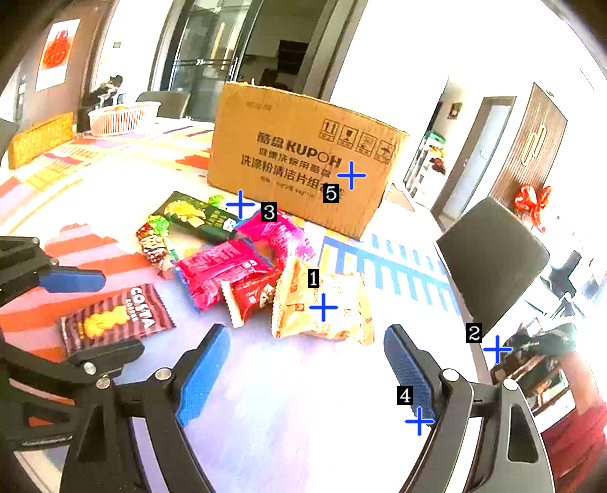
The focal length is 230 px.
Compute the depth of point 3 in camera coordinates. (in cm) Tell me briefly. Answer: Point 3 appears at a camera distance of 28.7 cm.
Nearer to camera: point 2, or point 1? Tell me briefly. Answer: Depth-wise, of point 2 and point 1, the nearer is point 1.
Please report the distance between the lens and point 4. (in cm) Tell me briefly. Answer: The depth of point 4 is 13.1 cm.
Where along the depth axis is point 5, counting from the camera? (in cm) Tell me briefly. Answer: Relative to the camera, point 5 sits at a depth of 24.6 cm.
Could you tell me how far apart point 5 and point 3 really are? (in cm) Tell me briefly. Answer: The 3D distance between point 5 and point 3 comes to 14.3 cm.
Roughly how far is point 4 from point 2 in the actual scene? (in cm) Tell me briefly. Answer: The distance from point 4 to point 2 is 190.8 cm.
